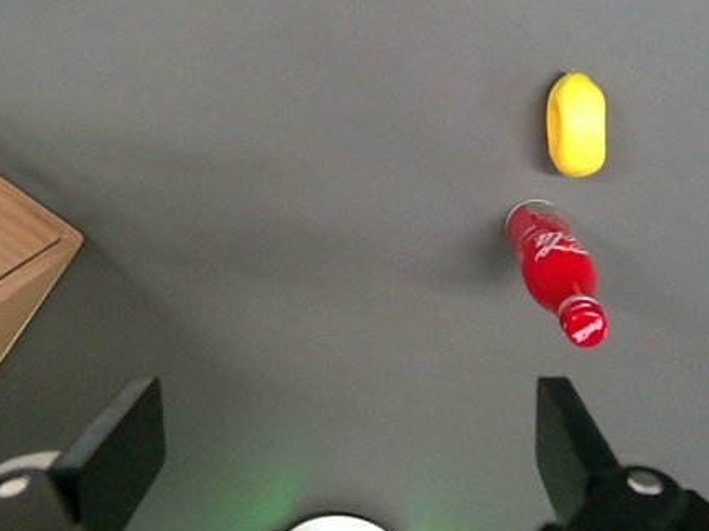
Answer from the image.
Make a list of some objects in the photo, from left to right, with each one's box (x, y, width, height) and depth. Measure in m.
red coca-cola bottle: [506, 200, 104, 148], 0.444 m
yellow oval object: [546, 71, 61, 105], 0.501 m

